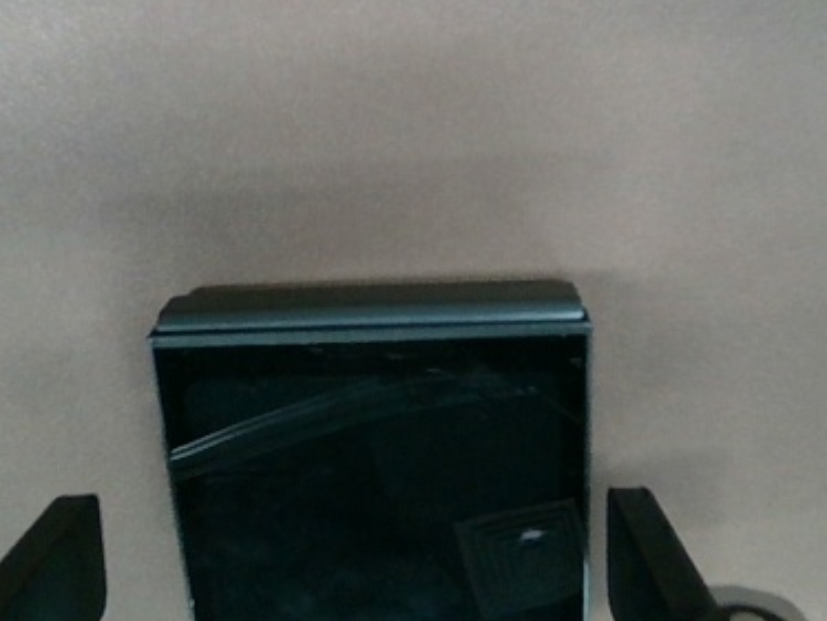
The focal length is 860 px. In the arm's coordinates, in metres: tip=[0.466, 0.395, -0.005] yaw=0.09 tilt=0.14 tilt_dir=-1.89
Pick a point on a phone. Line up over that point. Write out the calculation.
Phone: at (379, 440)
Going straight down, the gripper lands at: (355, 507)
Gap right in the image ≈ 0.006 m
Gap up in the image ≈ 0.024 m
Image right, in the arm's axes = (cos(yaw), sin(yaw)) = (cos(0.09), sin(0.09)) = (0.996, 0.090)
Image up, in the arm's axes = (-sin(yaw), cos(yaw)) = (-0.090, 0.996)
Move = gap right * image right + gap up * image up = 0.006 * (0.996, 0.090) + 0.024 * (-0.090, 0.996) = (0.004, 0.024) m
Target = tip + move = (0.466, 0.395) + (0.004, 0.024) = (0.470, 0.419) m
Length of the move = sqrt(0.004^2 + 0.024^2) = 0.024 m
Lined up before the move (within 0.02 m)? 0.024 >= 0.02, so no
